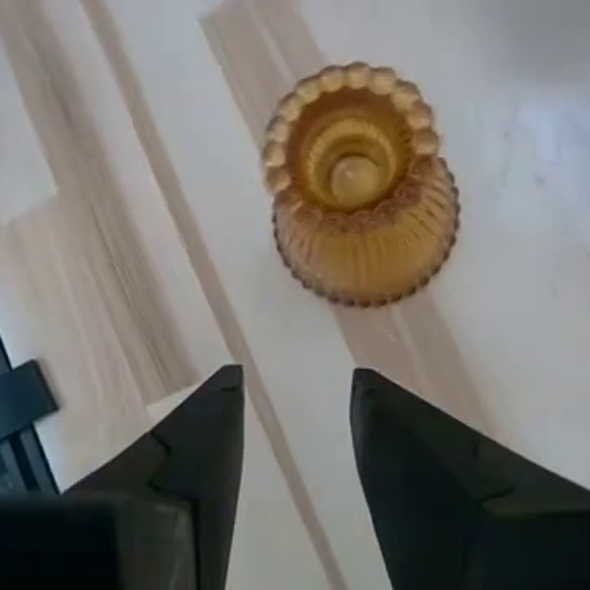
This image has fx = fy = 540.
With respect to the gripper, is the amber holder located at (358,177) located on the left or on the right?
right

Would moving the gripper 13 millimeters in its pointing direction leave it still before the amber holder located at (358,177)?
yes

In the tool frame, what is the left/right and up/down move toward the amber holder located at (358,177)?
right by 14 millimeters; up by 39 millimeters

